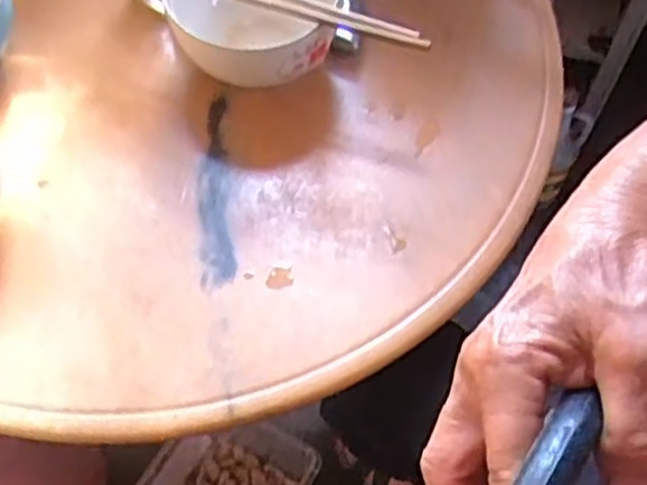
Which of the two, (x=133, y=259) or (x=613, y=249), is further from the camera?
(x=133, y=259)

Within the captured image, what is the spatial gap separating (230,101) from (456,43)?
0.176 meters

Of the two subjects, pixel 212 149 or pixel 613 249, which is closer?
pixel 613 249

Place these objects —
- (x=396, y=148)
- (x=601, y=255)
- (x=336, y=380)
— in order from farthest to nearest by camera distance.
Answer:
1. (x=396, y=148)
2. (x=336, y=380)
3. (x=601, y=255)

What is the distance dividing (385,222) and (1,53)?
1.016 feet

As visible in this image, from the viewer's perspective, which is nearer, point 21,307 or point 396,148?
point 21,307

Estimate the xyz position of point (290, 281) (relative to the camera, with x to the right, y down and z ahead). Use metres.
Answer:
(-0.022, 0.027, 0.553)

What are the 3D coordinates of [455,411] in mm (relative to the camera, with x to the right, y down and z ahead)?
(48, 62, 289)

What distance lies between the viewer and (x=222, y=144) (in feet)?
1.976

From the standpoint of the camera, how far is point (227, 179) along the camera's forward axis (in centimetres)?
58.9

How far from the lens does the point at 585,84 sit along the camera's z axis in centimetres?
103.4

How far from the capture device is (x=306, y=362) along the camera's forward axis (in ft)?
1.708

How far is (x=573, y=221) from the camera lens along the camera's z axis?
0.284 m

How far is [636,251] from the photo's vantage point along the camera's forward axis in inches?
10.56

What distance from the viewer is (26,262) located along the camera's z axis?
55.4 centimetres

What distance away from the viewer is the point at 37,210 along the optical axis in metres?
0.571

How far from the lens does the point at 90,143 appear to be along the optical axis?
1.963ft

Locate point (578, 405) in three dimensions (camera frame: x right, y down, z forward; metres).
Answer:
(0.085, 0.054, 0.263)

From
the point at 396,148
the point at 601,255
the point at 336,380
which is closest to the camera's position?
the point at 601,255

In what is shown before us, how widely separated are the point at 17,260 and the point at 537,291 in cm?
39.4

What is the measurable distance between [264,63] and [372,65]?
0.095m

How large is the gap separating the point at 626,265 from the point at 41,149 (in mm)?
447

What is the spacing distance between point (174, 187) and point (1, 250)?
0.121 metres
